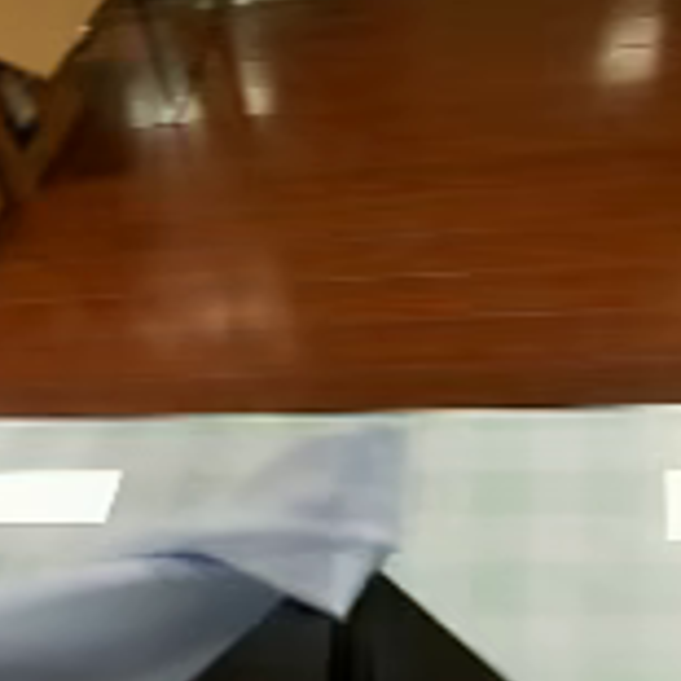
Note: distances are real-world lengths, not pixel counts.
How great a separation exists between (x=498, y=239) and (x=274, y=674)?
78.6 centimetres

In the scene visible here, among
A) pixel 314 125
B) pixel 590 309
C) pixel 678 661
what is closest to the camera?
pixel 678 661

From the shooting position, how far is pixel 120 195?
104.3 cm

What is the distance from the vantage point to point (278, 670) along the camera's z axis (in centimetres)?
14.0

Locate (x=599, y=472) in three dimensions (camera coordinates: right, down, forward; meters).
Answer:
(0.184, 0.094, 0.710)

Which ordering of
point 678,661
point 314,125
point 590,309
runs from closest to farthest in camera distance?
point 678,661 < point 590,309 < point 314,125

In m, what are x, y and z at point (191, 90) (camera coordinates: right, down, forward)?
(-0.170, -0.285, 1.165)

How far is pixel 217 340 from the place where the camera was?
86.8 cm

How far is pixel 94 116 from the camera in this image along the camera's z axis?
1156mm

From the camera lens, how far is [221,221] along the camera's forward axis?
3.233 feet

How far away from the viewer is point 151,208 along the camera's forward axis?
1.017 metres

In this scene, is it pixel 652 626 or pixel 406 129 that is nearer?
pixel 652 626

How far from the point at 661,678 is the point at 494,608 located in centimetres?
11.0

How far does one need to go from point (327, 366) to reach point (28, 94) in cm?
47.4

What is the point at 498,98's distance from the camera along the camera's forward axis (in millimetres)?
1049

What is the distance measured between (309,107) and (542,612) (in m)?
0.646

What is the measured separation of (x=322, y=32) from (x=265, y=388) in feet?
1.827

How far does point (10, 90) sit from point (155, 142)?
6.16 inches

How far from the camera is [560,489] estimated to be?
27.79 inches

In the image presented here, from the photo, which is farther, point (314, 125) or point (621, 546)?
point (314, 125)

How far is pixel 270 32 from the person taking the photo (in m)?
1.227

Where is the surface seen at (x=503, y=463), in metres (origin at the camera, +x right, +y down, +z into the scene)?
(0.118, 0.089, 0.728)

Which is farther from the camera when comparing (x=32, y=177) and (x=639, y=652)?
(x=32, y=177)
